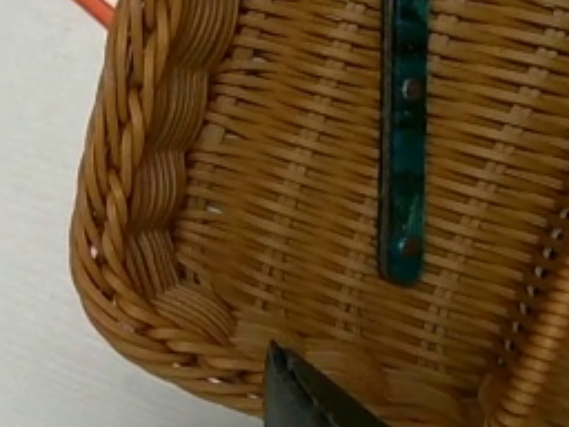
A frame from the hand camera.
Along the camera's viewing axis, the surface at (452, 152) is 11 inches out.
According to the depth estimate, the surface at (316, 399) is 5 inches from the camera.
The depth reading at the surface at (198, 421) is 12 inches.
